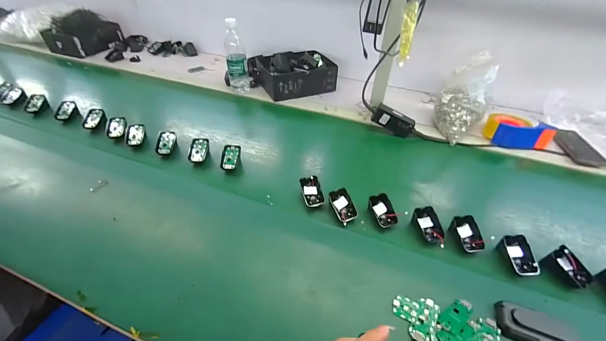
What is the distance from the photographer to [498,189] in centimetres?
78.1

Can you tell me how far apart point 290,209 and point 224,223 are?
0.463ft

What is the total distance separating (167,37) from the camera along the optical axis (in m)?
1.24

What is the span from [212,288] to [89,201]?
1.151 feet

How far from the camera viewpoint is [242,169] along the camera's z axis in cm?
67.7

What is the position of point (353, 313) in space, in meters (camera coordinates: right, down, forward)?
(0.081, 0.229, 0.426)

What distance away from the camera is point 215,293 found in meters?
0.47

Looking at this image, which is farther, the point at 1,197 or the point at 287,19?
the point at 287,19

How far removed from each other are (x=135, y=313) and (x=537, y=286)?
2.238 feet

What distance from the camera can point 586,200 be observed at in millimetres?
633

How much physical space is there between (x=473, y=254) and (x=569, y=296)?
14.9 cm

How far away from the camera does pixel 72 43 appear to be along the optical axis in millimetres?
1122

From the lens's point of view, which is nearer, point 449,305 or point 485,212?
point 449,305

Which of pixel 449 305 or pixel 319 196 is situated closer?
pixel 449 305

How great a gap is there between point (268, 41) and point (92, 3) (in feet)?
2.96

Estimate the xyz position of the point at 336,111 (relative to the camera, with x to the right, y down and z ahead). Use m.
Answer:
(0.109, -0.191, 0.866)

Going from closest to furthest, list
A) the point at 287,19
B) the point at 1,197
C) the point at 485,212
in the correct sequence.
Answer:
the point at 1,197, the point at 485,212, the point at 287,19

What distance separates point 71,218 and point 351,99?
827 millimetres

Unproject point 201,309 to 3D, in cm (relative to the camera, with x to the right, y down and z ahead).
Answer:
(-17.1, 23.5, 44.8)

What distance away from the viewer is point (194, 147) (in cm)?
68.0

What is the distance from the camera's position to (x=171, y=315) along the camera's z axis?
1.412 ft

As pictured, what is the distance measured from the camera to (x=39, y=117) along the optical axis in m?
0.82

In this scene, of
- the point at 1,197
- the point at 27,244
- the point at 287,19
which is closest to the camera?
the point at 27,244
